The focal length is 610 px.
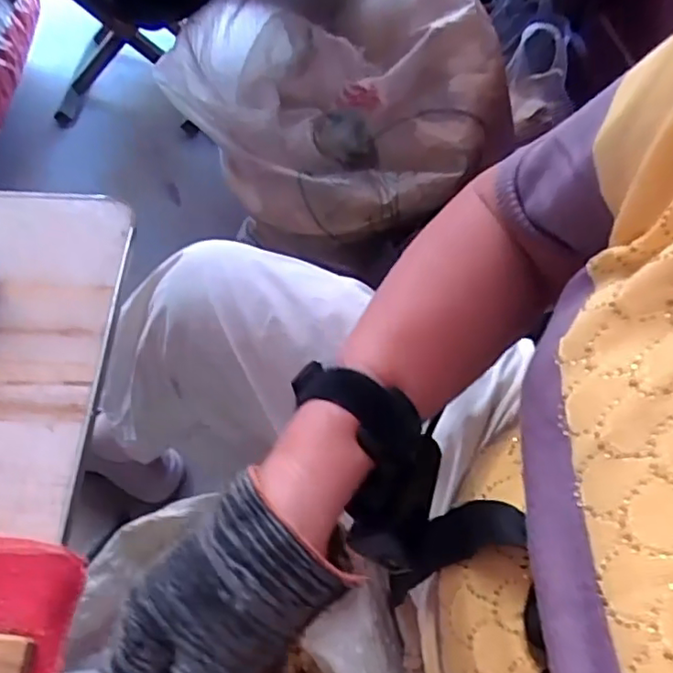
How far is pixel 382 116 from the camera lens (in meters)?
0.709

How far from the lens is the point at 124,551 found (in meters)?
0.528

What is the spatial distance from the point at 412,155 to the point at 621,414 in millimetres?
551

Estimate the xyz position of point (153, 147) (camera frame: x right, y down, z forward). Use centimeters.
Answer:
(-35.6, -35.7, 110.0)

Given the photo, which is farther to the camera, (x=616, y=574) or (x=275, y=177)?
(x=275, y=177)

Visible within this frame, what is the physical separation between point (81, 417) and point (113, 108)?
0.896 metres

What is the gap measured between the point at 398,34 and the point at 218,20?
0.230m

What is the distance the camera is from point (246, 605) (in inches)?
9.21

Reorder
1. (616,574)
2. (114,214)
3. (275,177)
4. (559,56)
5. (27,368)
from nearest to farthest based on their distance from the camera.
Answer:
1. (616,574)
2. (27,368)
3. (114,214)
4. (275,177)
5. (559,56)

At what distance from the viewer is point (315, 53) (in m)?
0.759

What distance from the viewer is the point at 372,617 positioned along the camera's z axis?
49.9 cm

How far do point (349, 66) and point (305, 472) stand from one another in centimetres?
61.6

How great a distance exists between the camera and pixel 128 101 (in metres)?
1.078

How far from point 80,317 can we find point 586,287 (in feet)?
0.993

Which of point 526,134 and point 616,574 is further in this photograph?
point 526,134

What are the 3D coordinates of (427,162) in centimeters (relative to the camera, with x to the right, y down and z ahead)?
(9.5, -20.2, 71.8)

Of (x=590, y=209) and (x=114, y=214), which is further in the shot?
(x=114, y=214)

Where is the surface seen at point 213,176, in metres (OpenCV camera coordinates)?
(-0.215, -0.268, 0.985)

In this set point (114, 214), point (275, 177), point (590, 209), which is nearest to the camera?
point (590, 209)

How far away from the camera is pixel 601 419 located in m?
0.227

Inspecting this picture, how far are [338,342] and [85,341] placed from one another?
0.585 feet

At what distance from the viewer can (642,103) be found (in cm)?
25.8

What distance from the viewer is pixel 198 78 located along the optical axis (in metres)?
0.722
